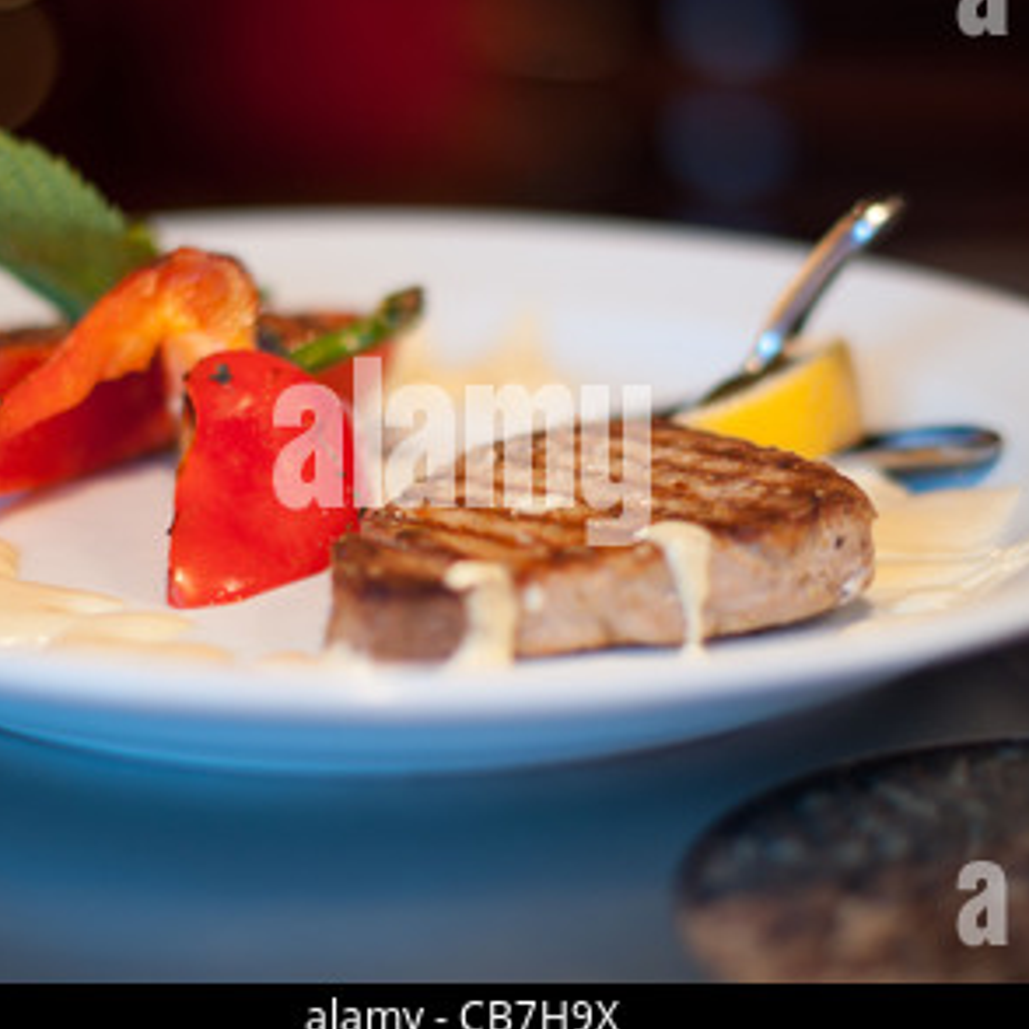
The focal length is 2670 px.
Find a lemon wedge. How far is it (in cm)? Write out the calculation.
Location: (792, 404)
Opposite edges: (684, 425), (855, 390)
Size in pixels = sqrt((855 - 684)^2 + (425 - 390)^2) = 175 px
Physical size: about 3.8 cm
Depth = focal length * physical size / size in pixels = 2670 * 3.8 / 175 = 58.0 cm
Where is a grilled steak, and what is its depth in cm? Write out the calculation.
Location: (596, 554)
Opposite edges: (337, 575), (869, 519)
Size in pixels = sqrt((869 - 337)^2 + (575 - 519)^2) = 535 px
Physical size: about 9.5 cm
Depth = focal length * physical size / size in pixels = 2670 * 9.5 / 535 = 47.4 cm
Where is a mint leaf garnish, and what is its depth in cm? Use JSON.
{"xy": [19, 211], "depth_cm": 58.3}
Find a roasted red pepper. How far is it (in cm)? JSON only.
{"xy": [106, 379], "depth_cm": 56.7}
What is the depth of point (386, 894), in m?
0.438
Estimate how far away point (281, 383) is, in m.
0.526
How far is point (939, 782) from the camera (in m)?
0.456
